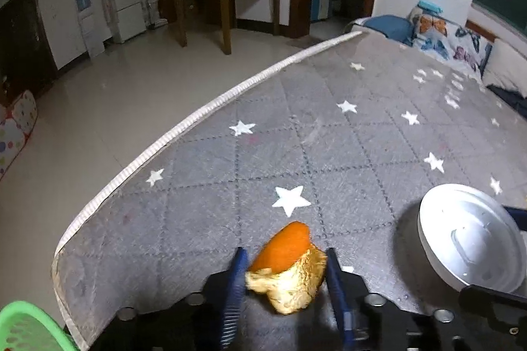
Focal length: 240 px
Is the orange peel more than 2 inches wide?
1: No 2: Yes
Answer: 1
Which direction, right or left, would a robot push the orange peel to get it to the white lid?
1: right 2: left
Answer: 1
